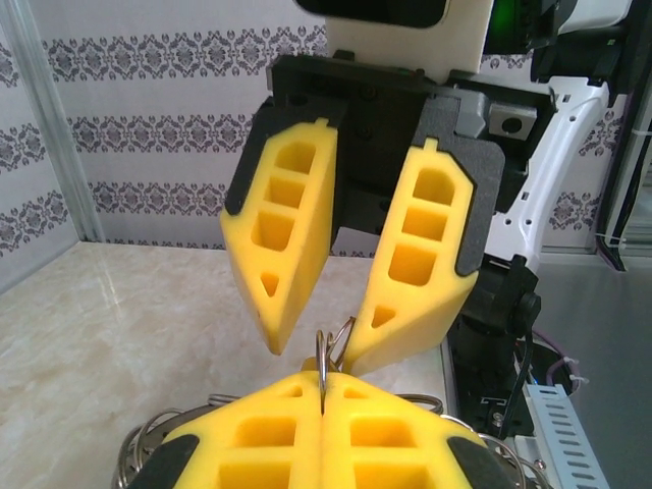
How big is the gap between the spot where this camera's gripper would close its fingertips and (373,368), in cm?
1.8

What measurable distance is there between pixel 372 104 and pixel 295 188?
41 mm

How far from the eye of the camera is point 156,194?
82.6 centimetres

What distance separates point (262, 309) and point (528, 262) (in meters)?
0.357

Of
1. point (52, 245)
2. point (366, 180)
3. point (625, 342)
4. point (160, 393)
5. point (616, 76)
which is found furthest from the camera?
point (52, 245)

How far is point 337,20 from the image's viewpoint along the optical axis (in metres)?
0.130

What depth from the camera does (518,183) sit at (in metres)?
0.141

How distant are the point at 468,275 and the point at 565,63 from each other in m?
0.401

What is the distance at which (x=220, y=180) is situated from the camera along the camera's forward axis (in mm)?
783

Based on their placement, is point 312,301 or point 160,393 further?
point 312,301

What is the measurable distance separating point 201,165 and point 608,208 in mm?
721

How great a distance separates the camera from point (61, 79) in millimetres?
743

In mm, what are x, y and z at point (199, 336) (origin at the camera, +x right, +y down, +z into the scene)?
(-164, 121, 547)

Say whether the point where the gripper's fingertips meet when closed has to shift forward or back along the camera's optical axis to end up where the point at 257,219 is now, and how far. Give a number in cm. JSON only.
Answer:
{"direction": "forward", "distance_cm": 1.8}

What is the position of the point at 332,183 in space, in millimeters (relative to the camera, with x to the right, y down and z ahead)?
(4, -21, 130)

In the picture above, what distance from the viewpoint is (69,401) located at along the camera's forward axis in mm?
455

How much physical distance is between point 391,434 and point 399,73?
0.105 meters

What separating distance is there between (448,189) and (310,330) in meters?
0.460

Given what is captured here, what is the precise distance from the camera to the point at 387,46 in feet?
0.428

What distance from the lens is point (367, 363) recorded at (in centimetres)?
10.1

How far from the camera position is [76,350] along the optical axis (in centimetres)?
53.1

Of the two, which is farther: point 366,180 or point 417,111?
point 366,180

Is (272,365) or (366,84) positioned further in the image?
(272,365)

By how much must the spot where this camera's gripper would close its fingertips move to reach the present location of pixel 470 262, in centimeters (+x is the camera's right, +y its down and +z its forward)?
(3.7, -3.1, 0.7)

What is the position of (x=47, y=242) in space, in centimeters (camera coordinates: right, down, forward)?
(-54.6, -1.0, 79.6)

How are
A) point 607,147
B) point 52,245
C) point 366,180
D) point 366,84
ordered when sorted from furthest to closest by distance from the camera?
point 52,245 > point 607,147 > point 366,180 > point 366,84

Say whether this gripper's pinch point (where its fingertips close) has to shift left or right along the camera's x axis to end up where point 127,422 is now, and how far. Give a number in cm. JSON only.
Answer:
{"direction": "left", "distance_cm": 20.7}
